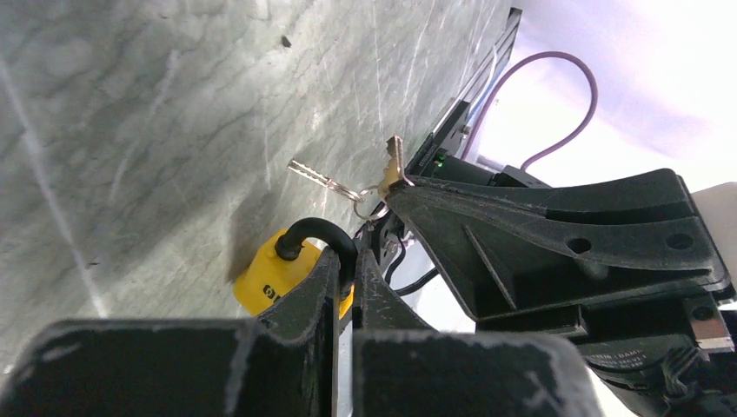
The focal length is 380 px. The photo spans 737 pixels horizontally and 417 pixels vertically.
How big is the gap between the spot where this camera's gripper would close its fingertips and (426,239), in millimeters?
46

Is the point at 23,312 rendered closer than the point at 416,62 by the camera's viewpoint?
Yes

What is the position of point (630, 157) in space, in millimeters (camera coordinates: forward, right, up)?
(558, 395, 80)

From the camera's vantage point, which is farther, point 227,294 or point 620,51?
point 620,51

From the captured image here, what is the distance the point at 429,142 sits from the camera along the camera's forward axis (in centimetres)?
36.6

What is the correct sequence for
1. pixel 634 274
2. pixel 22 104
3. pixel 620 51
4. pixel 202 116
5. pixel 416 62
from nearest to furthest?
pixel 22 104, pixel 202 116, pixel 634 274, pixel 416 62, pixel 620 51

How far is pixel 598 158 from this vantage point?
1.931 ft

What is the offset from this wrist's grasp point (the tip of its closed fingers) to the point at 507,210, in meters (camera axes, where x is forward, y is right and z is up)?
(0.013, 0.067, 0.018)

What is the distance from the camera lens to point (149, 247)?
0.124 meters

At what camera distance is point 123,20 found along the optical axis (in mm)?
89

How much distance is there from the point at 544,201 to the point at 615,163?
52.0 cm

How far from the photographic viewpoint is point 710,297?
0.136 m

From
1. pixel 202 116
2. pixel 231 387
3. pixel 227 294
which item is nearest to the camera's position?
pixel 231 387

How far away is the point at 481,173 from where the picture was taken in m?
0.359

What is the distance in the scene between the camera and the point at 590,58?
0.493 m

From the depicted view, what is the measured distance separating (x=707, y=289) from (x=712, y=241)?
2.3cm

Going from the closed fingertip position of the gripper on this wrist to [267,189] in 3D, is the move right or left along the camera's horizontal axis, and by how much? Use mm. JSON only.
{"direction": "left", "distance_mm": 39}

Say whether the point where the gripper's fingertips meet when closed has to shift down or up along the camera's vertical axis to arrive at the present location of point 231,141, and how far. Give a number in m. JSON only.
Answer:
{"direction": "up", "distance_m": 0.043}

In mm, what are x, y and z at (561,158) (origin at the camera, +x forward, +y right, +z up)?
(626, 324, 88)

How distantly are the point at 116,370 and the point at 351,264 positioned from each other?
90mm

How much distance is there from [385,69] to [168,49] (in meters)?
0.141

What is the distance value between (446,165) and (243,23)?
273 millimetres

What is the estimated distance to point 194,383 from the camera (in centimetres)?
3.1

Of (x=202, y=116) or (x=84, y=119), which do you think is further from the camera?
(x=202, y=116)

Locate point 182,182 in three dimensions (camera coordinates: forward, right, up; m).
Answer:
(0.124, -0.062, 0.010)

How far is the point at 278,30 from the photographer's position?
0.133 metres

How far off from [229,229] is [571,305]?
151 millimetres
